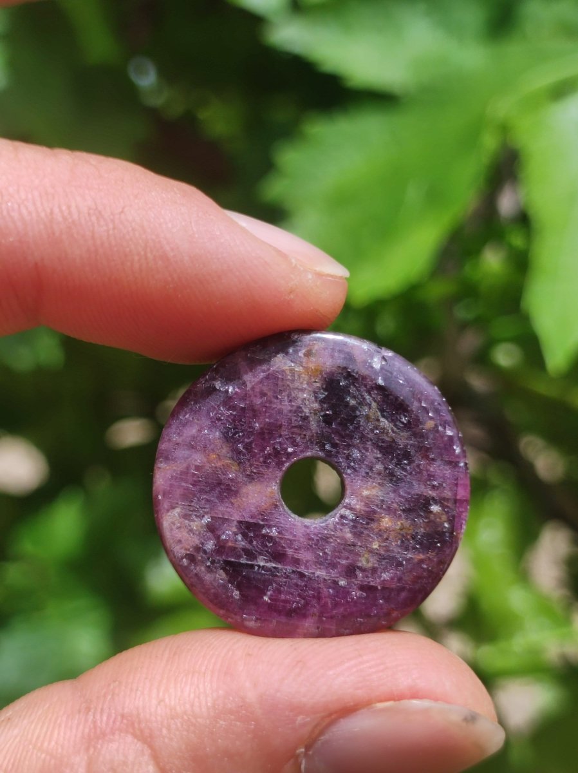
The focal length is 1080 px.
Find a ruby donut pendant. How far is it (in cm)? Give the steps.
Location: (337, 431)
Edges: (156, 505), (466, 468)
Apparent size = sqrt((466 - 156)**2 + (505 - 468)**2) = 312 px
Actual size ~ 3.0 cm
Distance = focal length * actual size / apparent size = 1080 * 3.0 / 312 = 10.4 cm
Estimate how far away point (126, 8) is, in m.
0.140
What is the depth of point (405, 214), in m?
0.120
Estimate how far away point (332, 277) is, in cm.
11.0
